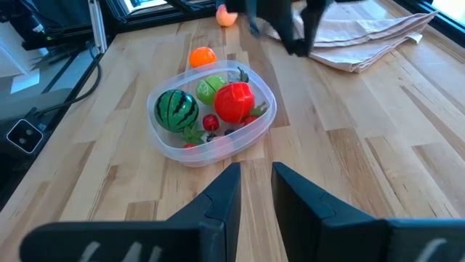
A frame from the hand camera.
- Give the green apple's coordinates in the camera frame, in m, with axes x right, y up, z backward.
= (-0.040, 0.065, -0.332)
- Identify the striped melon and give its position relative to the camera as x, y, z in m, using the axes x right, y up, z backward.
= (-0.078, 0.033, -0.303)
